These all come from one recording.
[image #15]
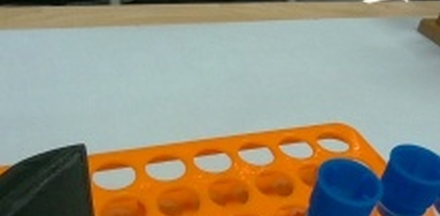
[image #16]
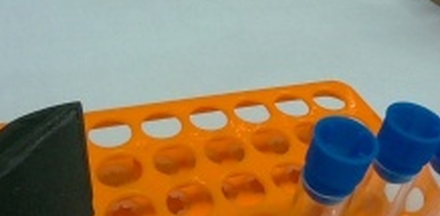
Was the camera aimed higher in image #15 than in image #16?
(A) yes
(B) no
(A)

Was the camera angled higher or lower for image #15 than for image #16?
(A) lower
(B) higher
(B)

